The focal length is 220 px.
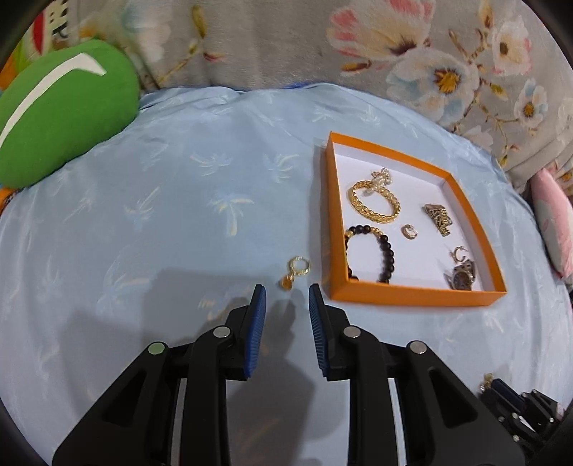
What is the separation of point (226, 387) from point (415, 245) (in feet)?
0.689

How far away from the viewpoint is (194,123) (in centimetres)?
25.1

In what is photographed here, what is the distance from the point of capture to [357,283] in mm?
129

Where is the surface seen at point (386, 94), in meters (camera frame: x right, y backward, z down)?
(0.204, -0.350, -0.282)

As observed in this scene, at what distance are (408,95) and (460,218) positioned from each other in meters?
0.279

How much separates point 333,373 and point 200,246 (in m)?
0.133

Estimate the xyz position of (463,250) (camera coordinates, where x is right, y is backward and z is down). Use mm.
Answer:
(220, -209, 22)

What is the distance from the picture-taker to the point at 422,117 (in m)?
0.348

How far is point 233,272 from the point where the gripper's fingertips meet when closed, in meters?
0.044

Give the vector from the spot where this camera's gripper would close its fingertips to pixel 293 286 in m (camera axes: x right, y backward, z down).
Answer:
(0.005, -0.022, 0.003)

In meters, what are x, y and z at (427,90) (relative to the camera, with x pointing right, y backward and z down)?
(0.288, -0.312, -0.291)

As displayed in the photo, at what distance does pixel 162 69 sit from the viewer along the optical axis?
0.280m

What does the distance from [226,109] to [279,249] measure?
22.9 centimetres

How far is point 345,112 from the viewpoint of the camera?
1.044 feet

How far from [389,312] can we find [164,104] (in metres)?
0.423

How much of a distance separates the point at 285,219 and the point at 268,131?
147 mm

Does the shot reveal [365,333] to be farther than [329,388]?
No

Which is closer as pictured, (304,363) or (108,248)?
(304,363)

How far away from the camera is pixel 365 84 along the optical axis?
340mm

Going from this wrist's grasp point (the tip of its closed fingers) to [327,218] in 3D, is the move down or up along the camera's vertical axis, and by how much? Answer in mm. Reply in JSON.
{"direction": "up", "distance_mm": 48}

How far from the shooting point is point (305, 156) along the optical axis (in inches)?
10.02

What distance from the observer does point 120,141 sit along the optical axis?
0.228m

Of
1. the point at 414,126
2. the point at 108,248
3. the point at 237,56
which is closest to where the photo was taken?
the point at 108,248

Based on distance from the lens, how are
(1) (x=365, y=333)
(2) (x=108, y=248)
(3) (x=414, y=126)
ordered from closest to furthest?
1. (1) (x=365, y=333)
2. (2) (x=108, y=248)
3. (3) (x=414, y=126)

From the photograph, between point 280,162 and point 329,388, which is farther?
point 280,162

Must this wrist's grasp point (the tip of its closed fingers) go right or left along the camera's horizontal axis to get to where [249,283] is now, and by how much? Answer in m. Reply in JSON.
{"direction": "left", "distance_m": 0.026}

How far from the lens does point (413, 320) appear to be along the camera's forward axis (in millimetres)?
145
